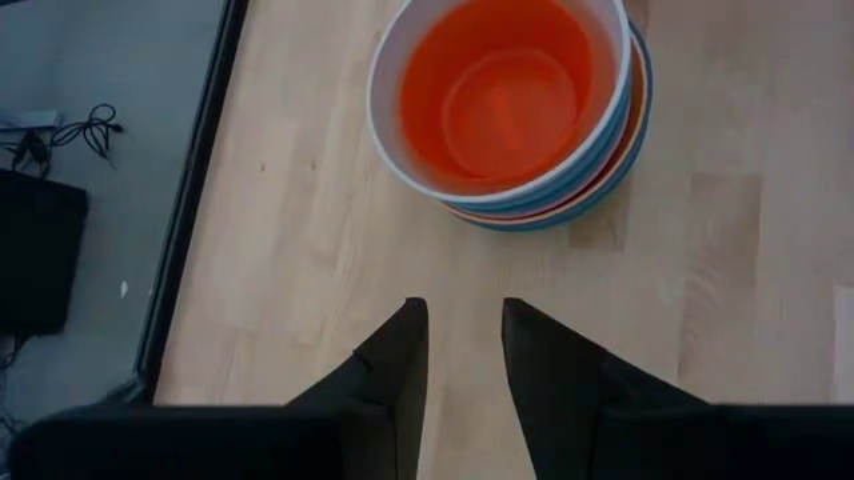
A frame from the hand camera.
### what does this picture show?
a dark two-fingered gripper is over a light wooden tabletop with a stack of colorful round containers on it, and there's a grey floor with some cables off to the left.

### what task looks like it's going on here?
maybe stacking or unstacking bowls or cups

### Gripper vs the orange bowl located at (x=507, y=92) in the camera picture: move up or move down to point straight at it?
up

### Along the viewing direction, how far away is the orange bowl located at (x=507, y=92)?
approximately 29.3 cm

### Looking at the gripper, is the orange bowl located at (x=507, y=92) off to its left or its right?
right

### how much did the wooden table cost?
i can't tell the price of the table from a photo.

